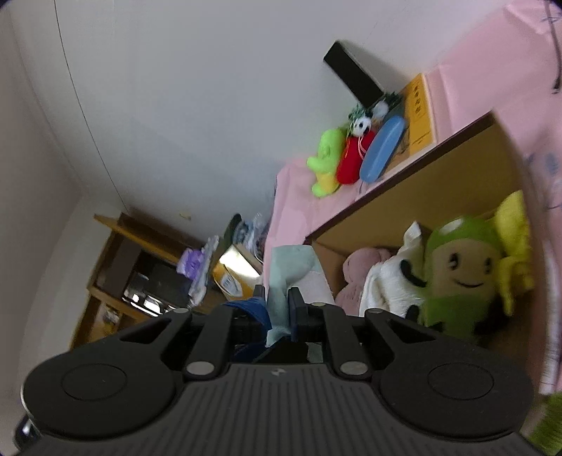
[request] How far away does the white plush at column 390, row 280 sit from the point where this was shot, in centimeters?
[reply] About 25.6cm.
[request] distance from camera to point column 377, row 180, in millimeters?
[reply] I'd estimate 482mm.
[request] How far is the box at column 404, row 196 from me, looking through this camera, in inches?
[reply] 10.4in.
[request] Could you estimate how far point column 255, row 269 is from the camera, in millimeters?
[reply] Its depth is about 908mm.
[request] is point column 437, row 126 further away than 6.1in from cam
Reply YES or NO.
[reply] YES
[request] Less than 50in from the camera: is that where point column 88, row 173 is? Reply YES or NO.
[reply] NO
